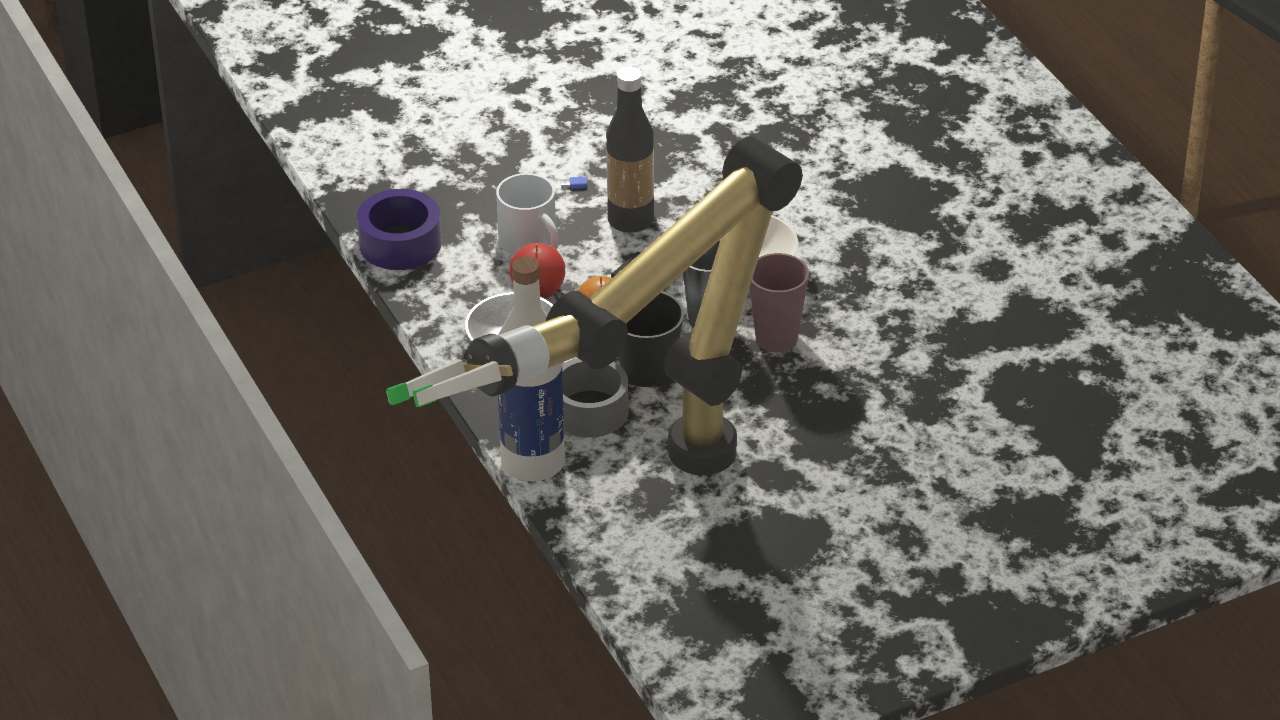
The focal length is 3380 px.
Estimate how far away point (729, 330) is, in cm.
389.8
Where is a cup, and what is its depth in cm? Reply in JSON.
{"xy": [651, 340], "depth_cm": 405.6}
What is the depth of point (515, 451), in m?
3.973
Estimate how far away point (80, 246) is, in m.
4.156
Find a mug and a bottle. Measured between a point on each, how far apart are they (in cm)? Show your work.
Mug: at (526, 212), depth ≈ 426.3 cm
Bottle: at (630, 158), depth ≈ 426.6 cm
Gap across the image ≈ 14.8 cm
Depth gap = 426.6 − 426.3 = 0.3 cm
Straight-line distance = √(gap across the image² + depth gap²) = √(14.8² + 0.3²) = 14.8 cm
